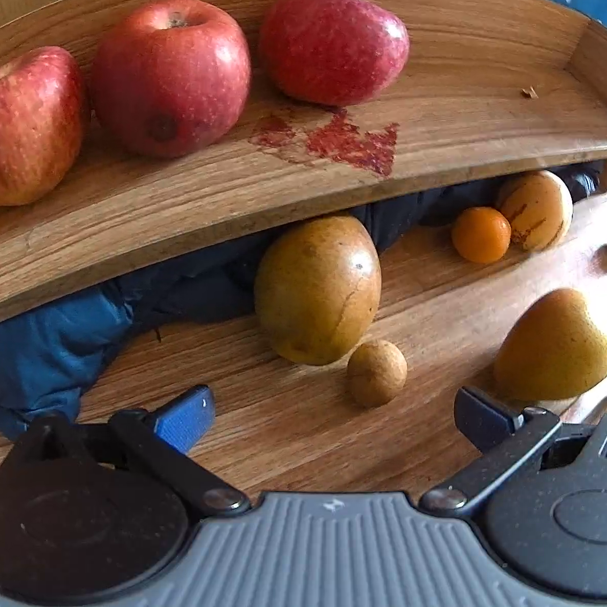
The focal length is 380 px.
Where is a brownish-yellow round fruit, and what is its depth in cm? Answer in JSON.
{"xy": [318, 280], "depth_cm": 14.3}
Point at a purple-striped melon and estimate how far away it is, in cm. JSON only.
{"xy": [537, 204], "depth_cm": 19.5}
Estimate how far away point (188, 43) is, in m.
0.102
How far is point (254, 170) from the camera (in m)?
0.139
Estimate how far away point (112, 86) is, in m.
0.102
